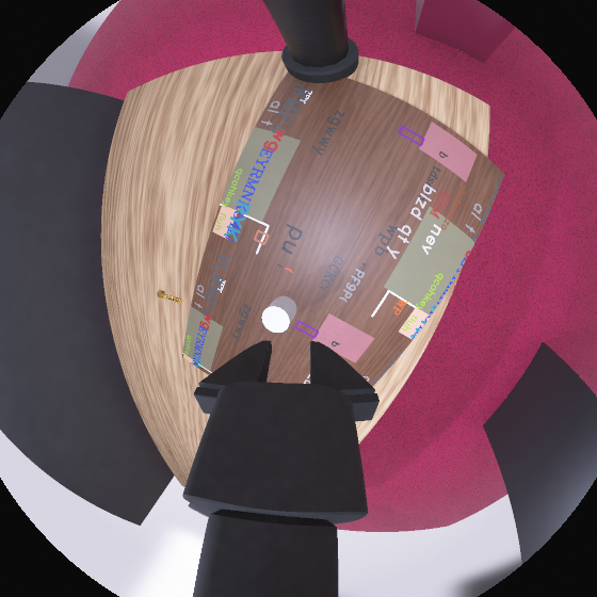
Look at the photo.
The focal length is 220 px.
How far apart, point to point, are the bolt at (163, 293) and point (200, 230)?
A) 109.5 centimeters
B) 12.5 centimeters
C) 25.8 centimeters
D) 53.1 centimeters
B
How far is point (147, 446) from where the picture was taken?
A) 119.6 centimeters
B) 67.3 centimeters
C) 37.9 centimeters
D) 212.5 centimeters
B
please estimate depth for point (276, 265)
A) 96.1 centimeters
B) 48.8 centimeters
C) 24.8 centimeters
C
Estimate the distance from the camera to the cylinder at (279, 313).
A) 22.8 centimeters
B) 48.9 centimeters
A
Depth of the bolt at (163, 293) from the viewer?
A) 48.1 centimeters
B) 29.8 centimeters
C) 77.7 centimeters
B
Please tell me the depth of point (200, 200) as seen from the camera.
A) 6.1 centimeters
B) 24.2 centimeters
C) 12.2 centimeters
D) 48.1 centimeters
B
